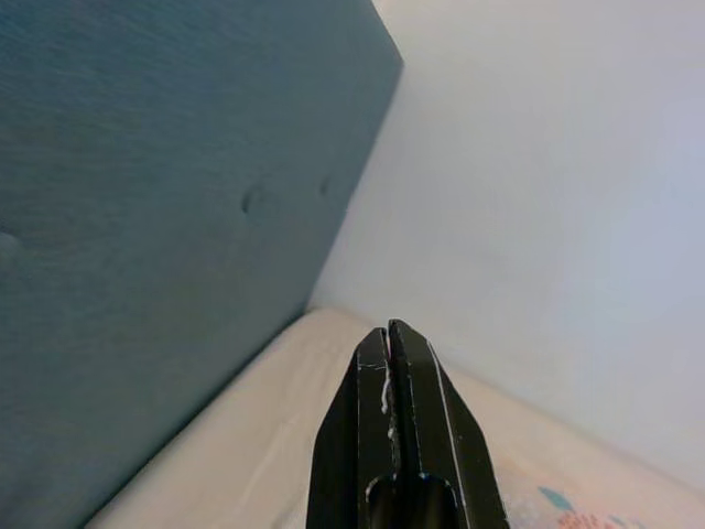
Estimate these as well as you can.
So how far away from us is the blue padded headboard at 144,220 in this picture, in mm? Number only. 260
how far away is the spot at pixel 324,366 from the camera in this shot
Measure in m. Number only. 0.677
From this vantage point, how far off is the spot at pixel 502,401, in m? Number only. 0.826
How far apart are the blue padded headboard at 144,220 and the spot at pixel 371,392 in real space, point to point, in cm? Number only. 22.3
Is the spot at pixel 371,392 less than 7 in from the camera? yes
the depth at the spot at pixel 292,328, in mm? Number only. 720
